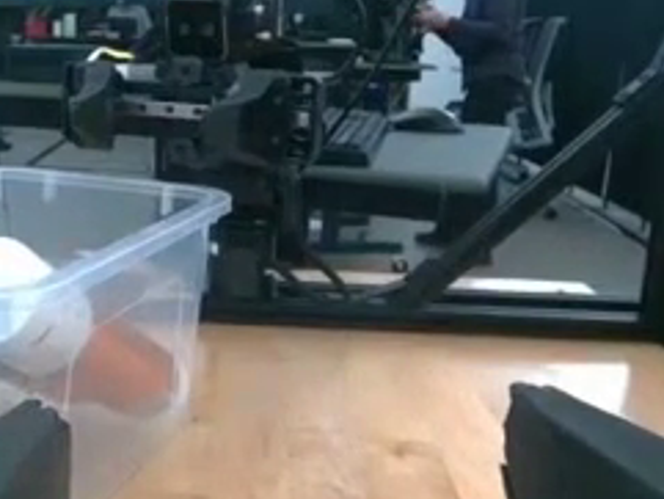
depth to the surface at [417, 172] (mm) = 1185
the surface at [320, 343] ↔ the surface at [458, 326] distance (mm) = 123
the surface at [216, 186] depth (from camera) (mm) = 726
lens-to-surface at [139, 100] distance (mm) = 591
